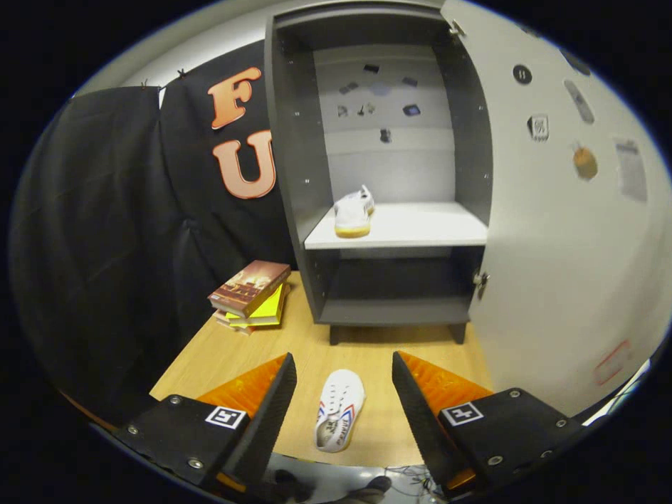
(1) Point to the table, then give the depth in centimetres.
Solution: x=218, y=359, 53.8 centimetres
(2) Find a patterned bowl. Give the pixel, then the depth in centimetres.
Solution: Not in the image.
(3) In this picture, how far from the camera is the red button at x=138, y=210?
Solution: Not found.
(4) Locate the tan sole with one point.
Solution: x=352, y=232
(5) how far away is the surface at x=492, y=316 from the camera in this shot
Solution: Approx. 32.1 centimetres.
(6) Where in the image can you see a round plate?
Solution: Not found.
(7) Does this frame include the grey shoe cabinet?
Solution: Yep.
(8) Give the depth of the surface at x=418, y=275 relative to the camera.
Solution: Approx. 59.8 centimetres.
